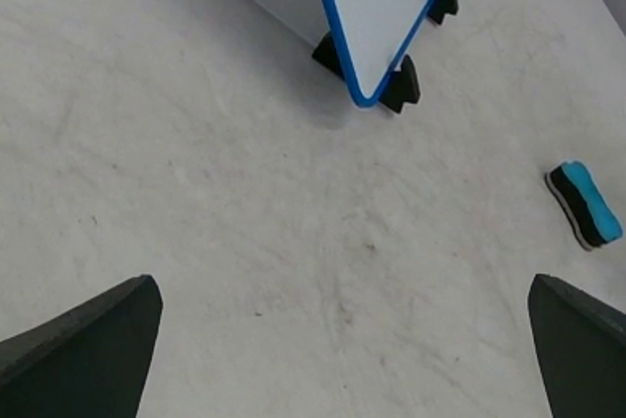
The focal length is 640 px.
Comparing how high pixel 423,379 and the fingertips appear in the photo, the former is lower.
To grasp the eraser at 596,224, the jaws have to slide right.
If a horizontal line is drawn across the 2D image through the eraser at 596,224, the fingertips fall below it.
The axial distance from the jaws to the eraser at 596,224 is 228mm.
